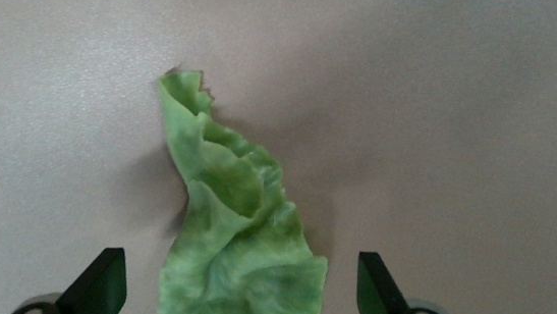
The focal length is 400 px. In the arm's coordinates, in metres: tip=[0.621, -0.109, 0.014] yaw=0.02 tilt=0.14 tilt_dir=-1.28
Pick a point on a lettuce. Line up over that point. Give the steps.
Lettuce: at (237, 255)
Going straight down, the gripper lands at: (242, 265)
Gap right in the image: about -0.002 m
Gap up in the image: about 0.004 m
Image right, in the arm's axes = (cos(yaw), sin(yaw)) = (cos(0.02), sin(0.02)) = (1.000, 0.020)
Image up, in the arm's axes = (-sin(yaw), cos(yaw)) = (-0.020, 1.000)
Move = gap right * image right + gap up * image up = -0.002 * (1.000, 0.020) + 0.004 * (-0.020, 1.000) = (-0.002, 0.004) m
New position = tip + move = (0.621, -0.109) + (-0.002, 0.004) = (0.619, -0.105) m
Length of the move = sqrt((-0.002)^2 + 0.004^2) = 0.004 m
Lined up already (within 0.02 m)? 0.004 < 0.02, so yes
